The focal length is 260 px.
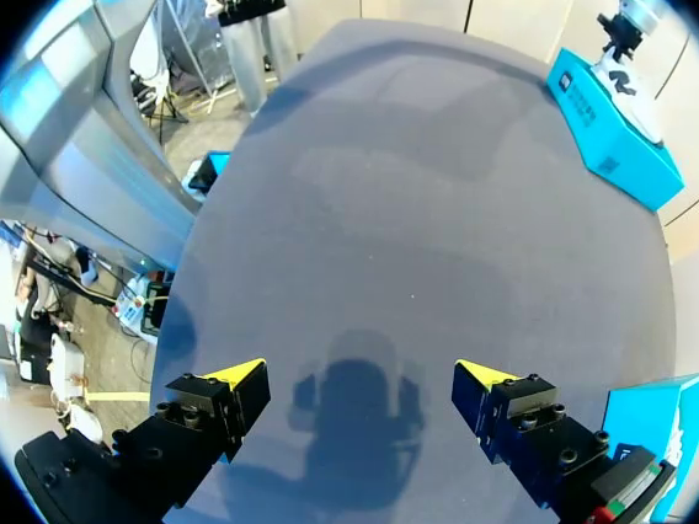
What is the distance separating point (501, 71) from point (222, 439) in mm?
787

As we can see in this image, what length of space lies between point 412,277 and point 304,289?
120mm

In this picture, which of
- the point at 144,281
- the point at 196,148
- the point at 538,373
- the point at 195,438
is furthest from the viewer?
the point at 196,148

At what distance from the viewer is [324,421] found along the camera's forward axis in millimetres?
230

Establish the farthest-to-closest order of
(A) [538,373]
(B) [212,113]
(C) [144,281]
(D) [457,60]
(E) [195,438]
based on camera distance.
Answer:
1. (B) [212,113]
2. (C) [144,281]
3. (D) [457,60]
4. (A) [538,373]
5. (E) [195,438]

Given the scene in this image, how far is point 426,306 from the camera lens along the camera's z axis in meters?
0.265

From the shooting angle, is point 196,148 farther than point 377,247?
Yes

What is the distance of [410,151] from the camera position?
1.115 ft

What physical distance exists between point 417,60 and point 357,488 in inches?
30.11

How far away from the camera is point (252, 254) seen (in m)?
0.301

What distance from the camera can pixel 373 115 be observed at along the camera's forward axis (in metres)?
0.374

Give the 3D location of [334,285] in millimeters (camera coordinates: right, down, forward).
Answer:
(-17, 26, 281)

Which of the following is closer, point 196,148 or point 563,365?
point 563,365

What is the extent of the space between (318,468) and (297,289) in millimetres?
203

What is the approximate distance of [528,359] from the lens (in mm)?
232

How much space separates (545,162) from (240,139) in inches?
20.63

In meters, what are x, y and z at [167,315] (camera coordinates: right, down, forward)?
(-0.245, 0.069, 0.280)

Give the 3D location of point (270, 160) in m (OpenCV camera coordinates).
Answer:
(-0.119, -0.151, 0.353)

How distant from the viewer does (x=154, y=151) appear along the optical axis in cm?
49.0

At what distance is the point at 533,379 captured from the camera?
6.8 cm

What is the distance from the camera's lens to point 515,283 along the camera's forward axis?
0.264 metres

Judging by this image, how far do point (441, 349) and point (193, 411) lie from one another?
0.790 feet

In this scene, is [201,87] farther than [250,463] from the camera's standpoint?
Yes
